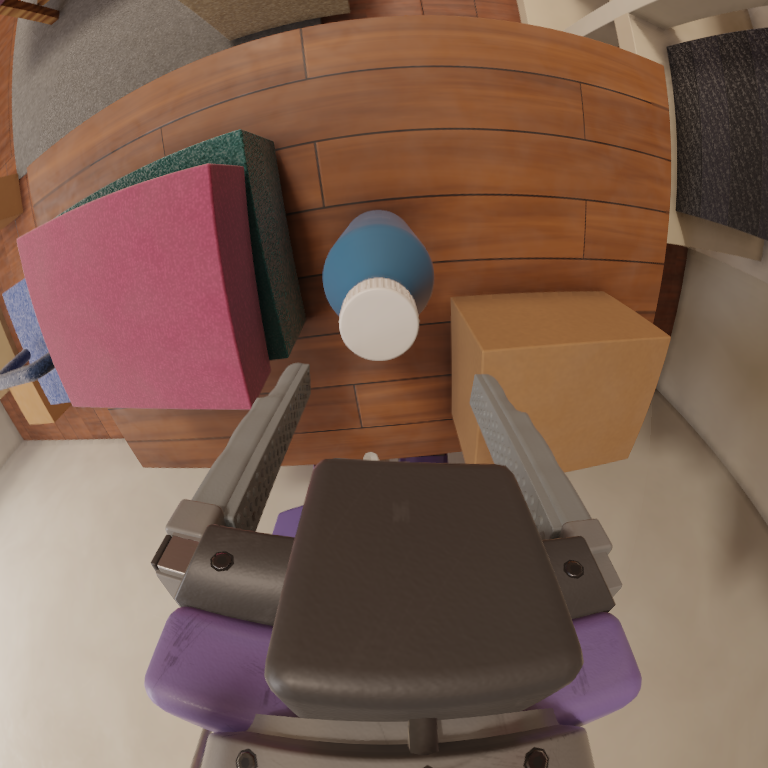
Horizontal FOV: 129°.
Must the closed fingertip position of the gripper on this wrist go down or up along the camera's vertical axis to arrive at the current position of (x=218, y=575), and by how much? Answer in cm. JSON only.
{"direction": "down", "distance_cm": 3.4}

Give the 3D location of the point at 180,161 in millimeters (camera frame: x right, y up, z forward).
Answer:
(-160, 175, 195)

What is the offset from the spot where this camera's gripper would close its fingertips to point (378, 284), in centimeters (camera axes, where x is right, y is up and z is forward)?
(-0.6, 4.1, -3.1)

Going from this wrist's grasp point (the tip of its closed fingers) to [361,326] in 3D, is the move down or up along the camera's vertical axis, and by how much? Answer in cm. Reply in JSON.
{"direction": "up", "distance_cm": 2.4}

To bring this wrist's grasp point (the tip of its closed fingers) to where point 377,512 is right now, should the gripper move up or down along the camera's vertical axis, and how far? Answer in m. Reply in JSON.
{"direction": "down", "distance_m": 0.016}

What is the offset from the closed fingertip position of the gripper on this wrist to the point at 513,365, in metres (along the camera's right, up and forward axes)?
(0.098, 0.015, 0.088)

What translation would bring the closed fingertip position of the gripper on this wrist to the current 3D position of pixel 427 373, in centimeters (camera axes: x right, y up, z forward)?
(4.9, 1.3, 24.2)

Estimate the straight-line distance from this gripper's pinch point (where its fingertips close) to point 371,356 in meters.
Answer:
0.025

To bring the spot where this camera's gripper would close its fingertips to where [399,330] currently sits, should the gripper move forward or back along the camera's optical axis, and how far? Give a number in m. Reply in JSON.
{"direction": "back", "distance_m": 0.026}

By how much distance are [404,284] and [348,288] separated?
2.9cm

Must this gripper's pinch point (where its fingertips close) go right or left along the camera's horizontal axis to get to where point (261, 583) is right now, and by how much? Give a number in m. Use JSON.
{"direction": "left", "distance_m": 0.025}

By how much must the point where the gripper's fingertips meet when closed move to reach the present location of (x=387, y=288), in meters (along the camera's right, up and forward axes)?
(-0.002, 0.038, -0.036)

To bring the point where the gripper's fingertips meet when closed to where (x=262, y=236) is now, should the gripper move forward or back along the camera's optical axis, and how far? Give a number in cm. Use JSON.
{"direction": "forward", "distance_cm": 7.3}

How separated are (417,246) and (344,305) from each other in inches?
2.98

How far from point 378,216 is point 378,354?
5.52 inches

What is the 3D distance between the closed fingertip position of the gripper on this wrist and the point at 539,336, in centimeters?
16.0

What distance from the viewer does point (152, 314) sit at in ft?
0.670

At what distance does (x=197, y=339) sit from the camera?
217 millimetres

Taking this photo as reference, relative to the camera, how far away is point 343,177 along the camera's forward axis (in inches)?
11.36

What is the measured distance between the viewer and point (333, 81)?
233mm
